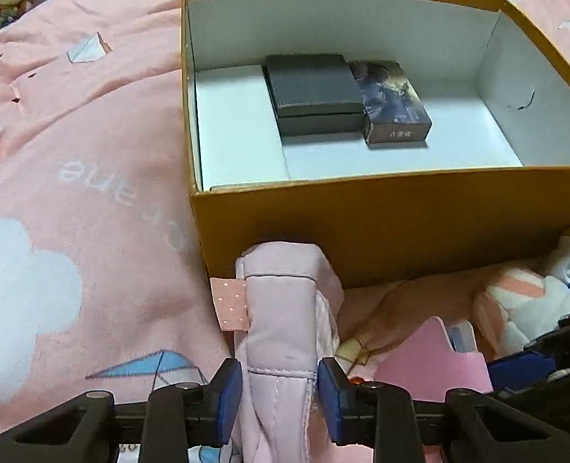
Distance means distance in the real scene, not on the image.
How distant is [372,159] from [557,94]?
6.79 inches

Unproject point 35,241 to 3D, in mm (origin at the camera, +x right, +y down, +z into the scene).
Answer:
(-116, 2, 166)

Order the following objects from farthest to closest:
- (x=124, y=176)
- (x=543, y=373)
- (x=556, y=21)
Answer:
(x=556, y=21), (x=124, y=176), (x=543, y=373)

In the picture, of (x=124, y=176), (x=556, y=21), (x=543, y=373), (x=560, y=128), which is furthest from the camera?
(x=556, y=21)

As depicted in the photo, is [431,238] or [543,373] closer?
[543,373]

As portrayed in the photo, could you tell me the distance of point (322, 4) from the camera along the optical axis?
0.290 meters

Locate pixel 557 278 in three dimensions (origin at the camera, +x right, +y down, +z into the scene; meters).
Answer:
(0.169, 0.025, 0.213)

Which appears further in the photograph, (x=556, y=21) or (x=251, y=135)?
(x=556, y=21)

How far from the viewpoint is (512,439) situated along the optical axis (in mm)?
71

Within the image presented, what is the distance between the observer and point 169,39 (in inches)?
14.08

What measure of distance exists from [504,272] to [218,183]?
7.62 inches

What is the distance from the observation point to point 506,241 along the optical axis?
23.6 cm

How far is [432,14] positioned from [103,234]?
31.6cm

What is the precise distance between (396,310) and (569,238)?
5.63 inches

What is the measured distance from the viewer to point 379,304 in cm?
25.2

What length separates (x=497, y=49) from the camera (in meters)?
0.331

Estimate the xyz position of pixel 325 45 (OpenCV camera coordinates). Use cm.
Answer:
(3.5, -16.1, 32.8)

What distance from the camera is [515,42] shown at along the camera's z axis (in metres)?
0.303

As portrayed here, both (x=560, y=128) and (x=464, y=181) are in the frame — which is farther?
(x=560, y=128)

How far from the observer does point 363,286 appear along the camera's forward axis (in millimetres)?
253

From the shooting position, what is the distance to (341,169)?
1.019 ft

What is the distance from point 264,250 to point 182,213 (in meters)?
0.068

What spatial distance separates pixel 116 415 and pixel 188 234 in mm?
133
